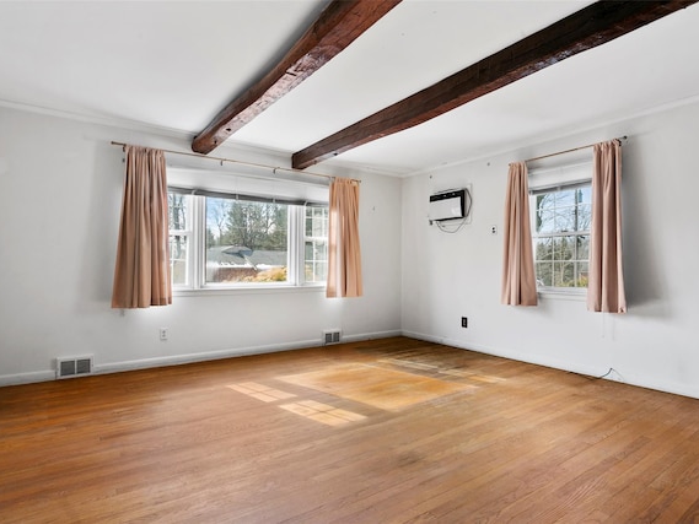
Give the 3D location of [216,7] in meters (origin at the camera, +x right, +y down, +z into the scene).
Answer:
(-0.72, -1.39, 2.18)

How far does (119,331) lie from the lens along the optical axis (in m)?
3.96

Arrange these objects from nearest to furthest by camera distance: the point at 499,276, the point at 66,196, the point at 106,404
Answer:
the point at 106,404 < the point at 66,196 < the point at 499,276

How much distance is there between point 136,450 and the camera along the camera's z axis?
7.55 ft

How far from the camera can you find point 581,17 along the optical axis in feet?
7.32

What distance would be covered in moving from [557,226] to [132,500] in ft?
14.4

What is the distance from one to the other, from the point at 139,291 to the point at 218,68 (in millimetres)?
2246

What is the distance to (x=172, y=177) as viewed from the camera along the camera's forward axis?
14.1 feet

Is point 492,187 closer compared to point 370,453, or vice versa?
point 370,453

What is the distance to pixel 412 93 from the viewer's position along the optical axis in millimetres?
3278

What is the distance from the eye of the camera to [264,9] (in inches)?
86.0

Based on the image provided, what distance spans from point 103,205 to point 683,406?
531cm

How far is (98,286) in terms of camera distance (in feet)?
12.7

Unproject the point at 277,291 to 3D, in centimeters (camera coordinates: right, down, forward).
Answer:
(-90, 36, 497)

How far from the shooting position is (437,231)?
5601mm

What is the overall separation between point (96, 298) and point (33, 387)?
0.89m

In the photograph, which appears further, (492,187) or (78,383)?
(492,187)

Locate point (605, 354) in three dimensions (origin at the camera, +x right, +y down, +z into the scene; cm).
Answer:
(244, 88, 392)

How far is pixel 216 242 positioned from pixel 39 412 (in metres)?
2.32

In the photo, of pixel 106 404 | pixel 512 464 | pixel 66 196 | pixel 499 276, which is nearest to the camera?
pixel 512 464

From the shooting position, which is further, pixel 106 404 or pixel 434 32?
pixel 106 404

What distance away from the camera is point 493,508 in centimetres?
182

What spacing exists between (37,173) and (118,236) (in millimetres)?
848
